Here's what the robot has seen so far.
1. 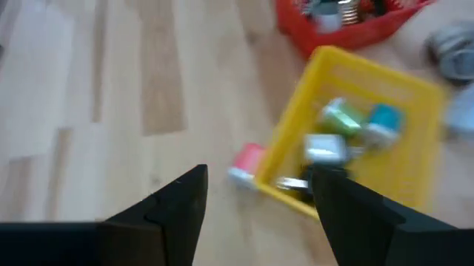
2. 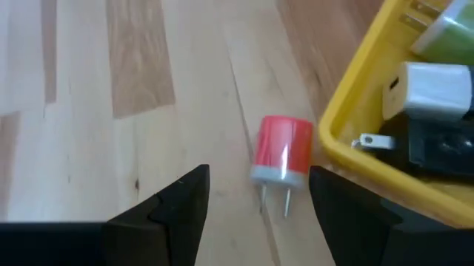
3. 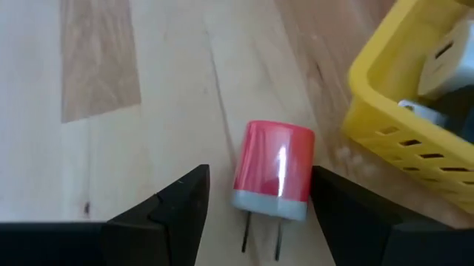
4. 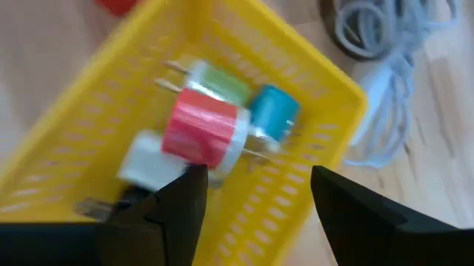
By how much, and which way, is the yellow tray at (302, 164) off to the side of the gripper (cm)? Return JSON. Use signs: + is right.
{"right_cm": 2.6}
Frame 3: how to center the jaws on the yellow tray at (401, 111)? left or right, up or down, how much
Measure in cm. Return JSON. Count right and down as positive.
{"right_cm": 3.3, "down_cm": -3.9}
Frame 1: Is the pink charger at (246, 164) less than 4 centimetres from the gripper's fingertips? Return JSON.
{"result": false}
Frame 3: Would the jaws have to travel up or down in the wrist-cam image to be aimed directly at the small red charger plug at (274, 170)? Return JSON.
{"result": "up"}
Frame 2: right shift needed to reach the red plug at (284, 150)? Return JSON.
{"result": true}
